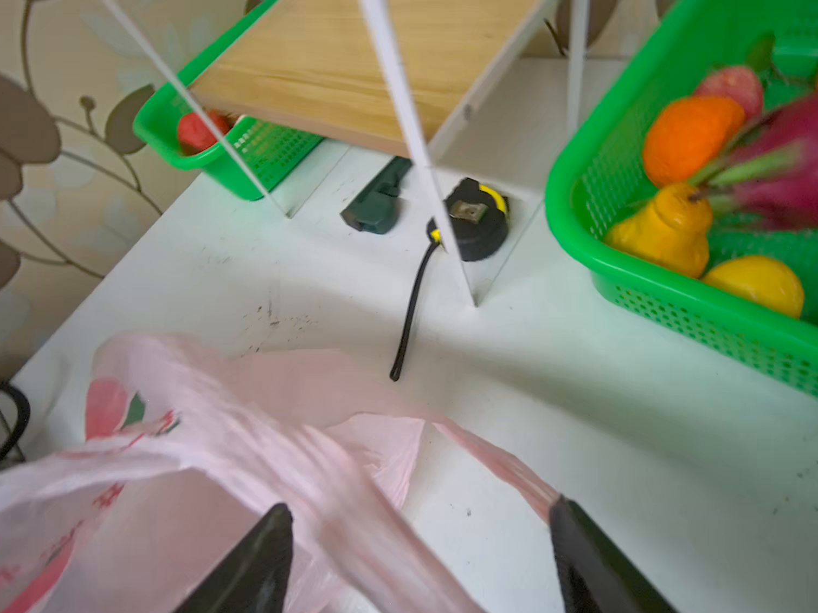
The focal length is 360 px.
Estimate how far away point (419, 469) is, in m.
0.279
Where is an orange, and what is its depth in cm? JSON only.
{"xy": [697, 125], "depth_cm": 26.5}
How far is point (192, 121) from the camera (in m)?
0.523
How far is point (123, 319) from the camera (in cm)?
47.6
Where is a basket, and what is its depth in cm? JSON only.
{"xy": [708, 34], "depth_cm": 31.3}
